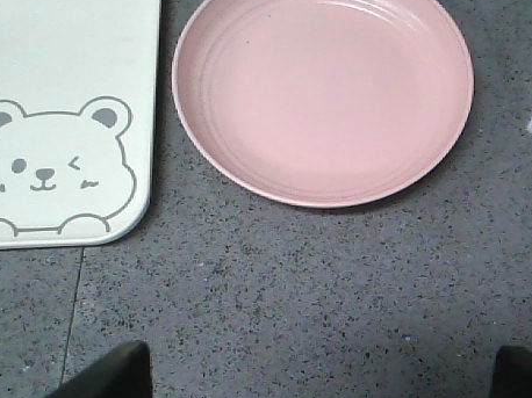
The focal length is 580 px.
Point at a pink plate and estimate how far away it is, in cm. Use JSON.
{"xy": [324, 93], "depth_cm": 40.0}
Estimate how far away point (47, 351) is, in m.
0.340
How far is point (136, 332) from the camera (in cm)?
34.5
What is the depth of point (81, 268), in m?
0.358
